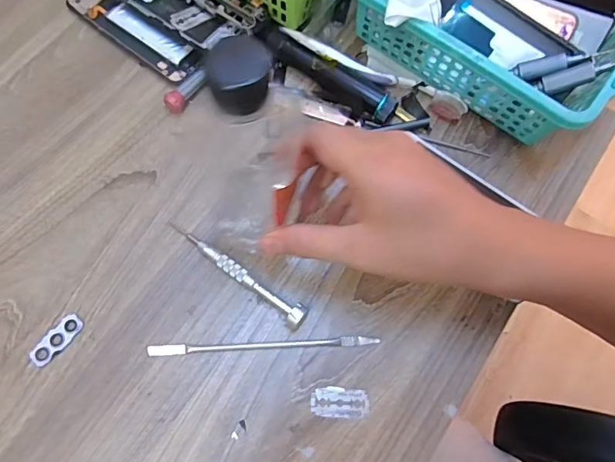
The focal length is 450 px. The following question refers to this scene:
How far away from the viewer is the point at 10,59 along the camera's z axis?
0.400m

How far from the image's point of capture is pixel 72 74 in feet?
1.307

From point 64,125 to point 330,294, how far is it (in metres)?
0.270

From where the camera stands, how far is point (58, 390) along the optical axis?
319 mm

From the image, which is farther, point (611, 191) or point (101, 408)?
point (611, 191)

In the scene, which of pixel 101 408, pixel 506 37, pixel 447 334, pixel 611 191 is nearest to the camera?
pixel 101 408

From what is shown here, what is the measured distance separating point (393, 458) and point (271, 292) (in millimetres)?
145

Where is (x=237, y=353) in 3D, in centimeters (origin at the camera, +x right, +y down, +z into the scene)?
(-5.2, 9.2, 33.6)

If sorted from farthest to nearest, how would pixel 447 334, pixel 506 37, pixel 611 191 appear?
pixel 611 191
pixel 506 37
pixel 447 334

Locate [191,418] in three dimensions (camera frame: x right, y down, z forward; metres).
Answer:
(-0.083, 0.134, 0.320)

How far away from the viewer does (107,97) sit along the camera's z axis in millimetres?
394

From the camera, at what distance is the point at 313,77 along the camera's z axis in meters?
0.402

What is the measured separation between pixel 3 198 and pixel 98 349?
150 millimetres

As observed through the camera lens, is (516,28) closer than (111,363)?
No

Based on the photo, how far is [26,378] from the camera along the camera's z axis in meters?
0.319

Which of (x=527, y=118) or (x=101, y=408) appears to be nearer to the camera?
(x=101, y=408)

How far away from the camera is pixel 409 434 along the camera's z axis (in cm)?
32.6

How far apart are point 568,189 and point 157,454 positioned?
38.7cm

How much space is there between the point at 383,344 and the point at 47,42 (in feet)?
1.310

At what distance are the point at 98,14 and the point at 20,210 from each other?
0.638 feet

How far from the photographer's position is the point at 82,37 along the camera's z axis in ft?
1.341

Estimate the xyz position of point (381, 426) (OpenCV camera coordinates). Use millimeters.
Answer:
(53, 140, 327)

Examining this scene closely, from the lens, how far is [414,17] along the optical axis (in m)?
0.354
